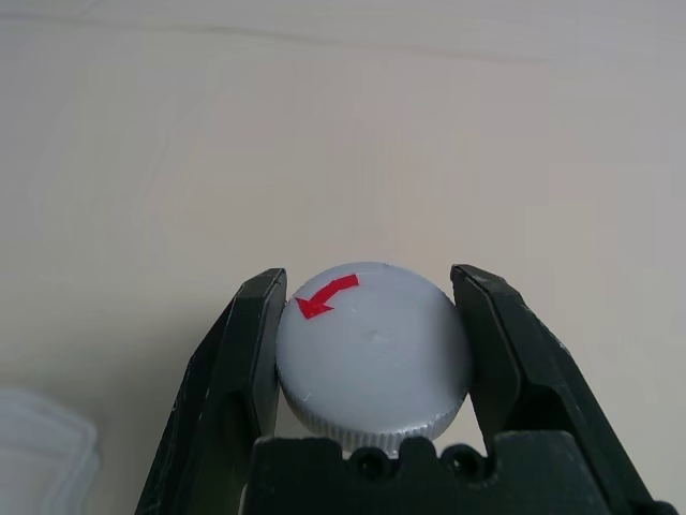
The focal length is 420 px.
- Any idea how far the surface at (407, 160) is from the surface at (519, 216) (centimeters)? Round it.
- 8 centimeters
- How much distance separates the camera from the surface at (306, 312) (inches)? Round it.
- 4 inches
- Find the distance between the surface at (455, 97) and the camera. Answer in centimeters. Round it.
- 33 centimeters
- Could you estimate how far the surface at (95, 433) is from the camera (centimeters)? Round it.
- 17 centimeters
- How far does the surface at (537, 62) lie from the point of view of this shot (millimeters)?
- 375 millimeters
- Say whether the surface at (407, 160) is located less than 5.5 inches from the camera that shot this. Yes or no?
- no
